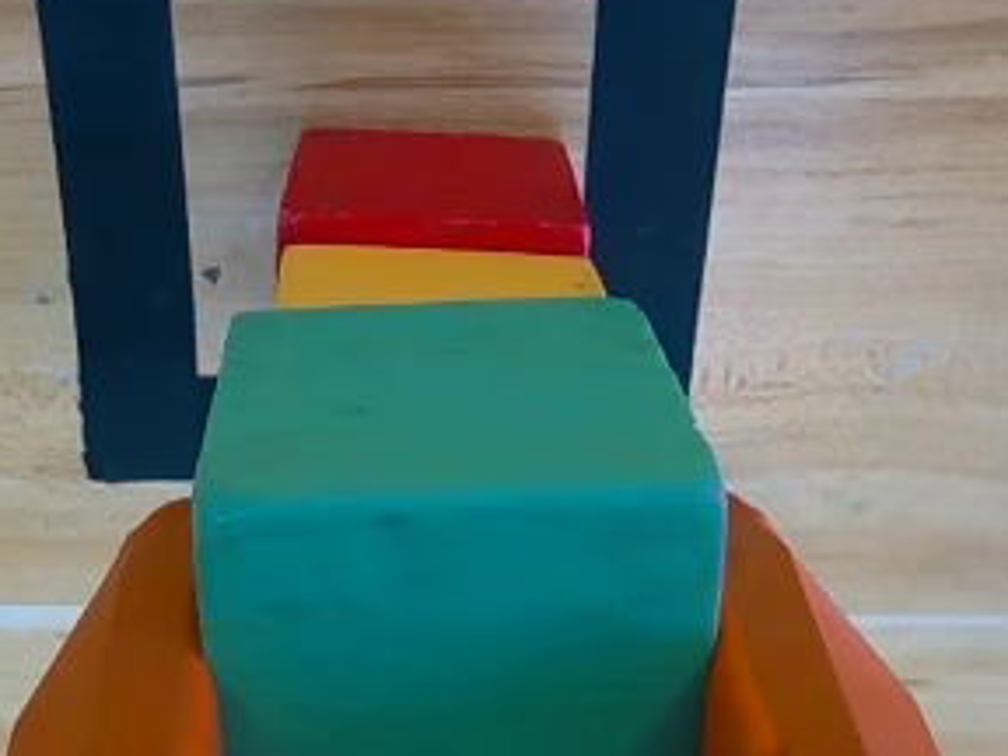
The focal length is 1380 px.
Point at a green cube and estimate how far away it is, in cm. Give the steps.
Pixel: (463, 512)
Endpoints: (202, 602), (719, 584)
Size in the image = √((719 − 202)² + (602 − 584)²) = 517 px
Physical size ≈ 4.1 cm
Distance from the camera = focal length × physical size ÷ size in the image = 1380 × 4.1 ÷ 517 = 10.9 cm
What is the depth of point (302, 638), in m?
0.110
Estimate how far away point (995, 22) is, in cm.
19.8
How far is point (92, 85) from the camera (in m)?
0.208
